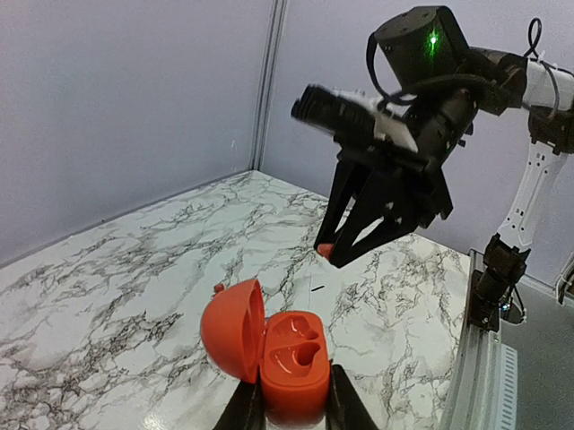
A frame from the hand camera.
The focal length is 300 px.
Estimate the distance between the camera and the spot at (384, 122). 19.5 centimeters.
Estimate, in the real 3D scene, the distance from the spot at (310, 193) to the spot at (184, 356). 60.1 centimeters.
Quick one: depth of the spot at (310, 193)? 85.9 centimeters.
